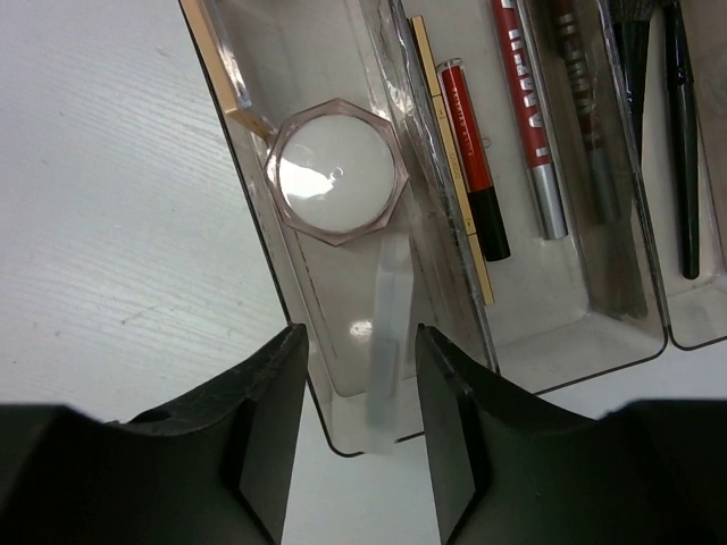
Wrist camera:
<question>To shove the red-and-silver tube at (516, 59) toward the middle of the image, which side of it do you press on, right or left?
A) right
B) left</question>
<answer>A</answer>
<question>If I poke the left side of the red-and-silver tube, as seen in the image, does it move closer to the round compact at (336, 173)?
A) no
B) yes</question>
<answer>A</answer>
